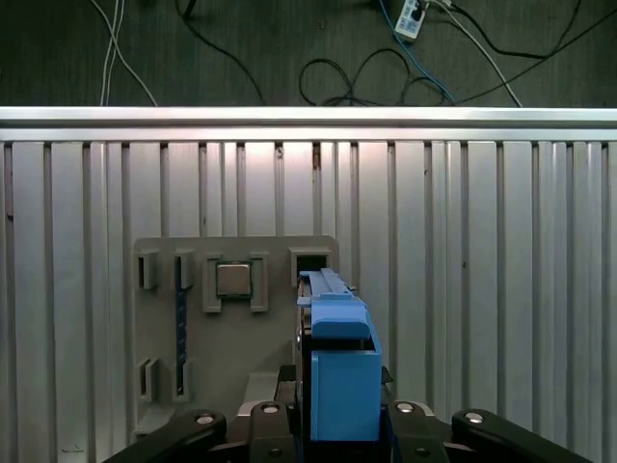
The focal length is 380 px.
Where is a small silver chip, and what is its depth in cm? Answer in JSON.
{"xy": [234, 284], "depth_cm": 38.3}
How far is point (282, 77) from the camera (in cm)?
123.3
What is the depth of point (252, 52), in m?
1.23
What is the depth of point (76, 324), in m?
0.40
